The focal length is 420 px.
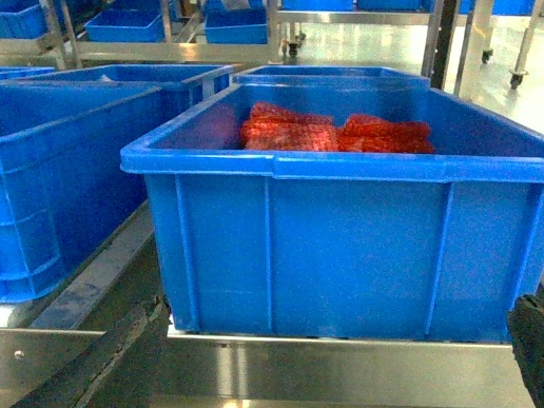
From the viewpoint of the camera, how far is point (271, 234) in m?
0.329

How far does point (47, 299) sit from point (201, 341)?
0.187 meters

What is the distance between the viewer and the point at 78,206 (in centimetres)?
48.0

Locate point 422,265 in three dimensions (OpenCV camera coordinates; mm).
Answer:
(119, 49, 328)

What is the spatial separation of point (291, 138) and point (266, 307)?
338mm

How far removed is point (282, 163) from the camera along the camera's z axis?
0.296m

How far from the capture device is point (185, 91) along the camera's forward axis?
78.8 centimetres

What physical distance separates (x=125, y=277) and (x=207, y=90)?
22.90 inches

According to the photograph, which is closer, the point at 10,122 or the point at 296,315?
the point at 296,315

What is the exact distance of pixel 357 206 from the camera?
312 millimetres

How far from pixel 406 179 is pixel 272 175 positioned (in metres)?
0.094

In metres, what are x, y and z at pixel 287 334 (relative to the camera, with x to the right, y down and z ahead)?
(0.014, 0.115, 0.371)

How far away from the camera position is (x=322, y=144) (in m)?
0.611

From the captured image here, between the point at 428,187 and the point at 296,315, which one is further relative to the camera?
the point at 296,315

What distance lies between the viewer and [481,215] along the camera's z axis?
12.05 inches

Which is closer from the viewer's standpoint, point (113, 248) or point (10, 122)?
point (113, 248)

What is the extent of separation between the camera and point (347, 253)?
0.330m

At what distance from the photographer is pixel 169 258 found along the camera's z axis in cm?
35.2

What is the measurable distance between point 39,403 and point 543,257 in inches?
14.01

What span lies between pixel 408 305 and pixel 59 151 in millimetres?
370

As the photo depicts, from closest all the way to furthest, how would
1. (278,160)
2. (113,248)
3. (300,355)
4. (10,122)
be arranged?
1. (278,160)
2. (300,355)
3. (113,248)
4. (10,122)

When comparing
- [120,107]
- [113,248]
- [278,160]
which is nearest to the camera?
[278,160]

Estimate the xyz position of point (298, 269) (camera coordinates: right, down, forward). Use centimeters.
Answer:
(2.2, 5.3, 34.0)
